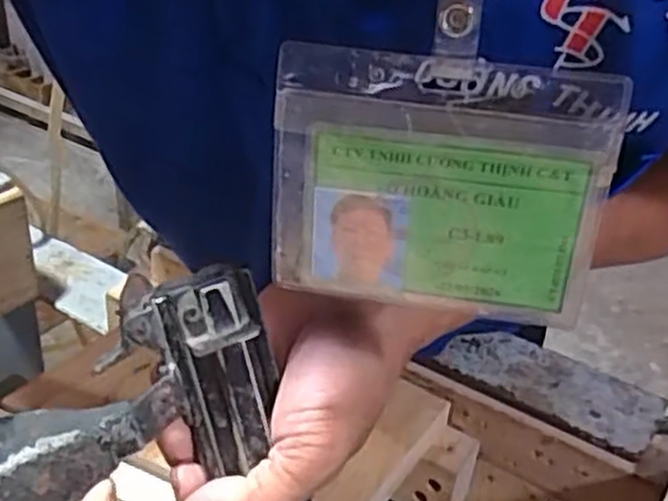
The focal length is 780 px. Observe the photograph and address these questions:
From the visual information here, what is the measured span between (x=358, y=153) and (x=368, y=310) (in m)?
0.11

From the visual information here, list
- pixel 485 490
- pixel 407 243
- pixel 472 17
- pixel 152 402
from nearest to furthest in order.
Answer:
pixel 472 17 → pixel 407 243 → pixel 152 402 → pixel 485 490

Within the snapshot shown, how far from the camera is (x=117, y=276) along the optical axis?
75.0 centimetres

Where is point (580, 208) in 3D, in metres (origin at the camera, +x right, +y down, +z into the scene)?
(0.074, -0.013, 0.237)

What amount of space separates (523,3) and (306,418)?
178 mm

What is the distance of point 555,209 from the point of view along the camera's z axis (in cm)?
23.9

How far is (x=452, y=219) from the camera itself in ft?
0.81

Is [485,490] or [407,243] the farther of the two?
[485,490]

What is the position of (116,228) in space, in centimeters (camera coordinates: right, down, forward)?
(-59.8, -6.2, 213.8)

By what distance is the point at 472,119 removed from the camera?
0.23 m

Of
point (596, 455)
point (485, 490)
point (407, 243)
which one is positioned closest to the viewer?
point (407, 243)

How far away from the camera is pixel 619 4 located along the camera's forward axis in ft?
0.73

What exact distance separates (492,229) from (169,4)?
134 mm

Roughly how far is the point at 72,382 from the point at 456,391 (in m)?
0.24

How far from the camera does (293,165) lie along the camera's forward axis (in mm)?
248

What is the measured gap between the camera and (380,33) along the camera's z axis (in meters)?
0.23

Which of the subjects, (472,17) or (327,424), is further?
(327,424)

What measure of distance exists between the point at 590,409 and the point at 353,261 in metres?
0.28

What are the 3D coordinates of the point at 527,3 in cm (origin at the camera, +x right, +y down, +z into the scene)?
(5.5, -7.0, 22.4)

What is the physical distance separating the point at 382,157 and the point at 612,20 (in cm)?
7.6

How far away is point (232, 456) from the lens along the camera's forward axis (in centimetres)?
33.4

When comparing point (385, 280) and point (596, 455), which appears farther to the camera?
point (596, 455)

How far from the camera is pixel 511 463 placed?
0.49m
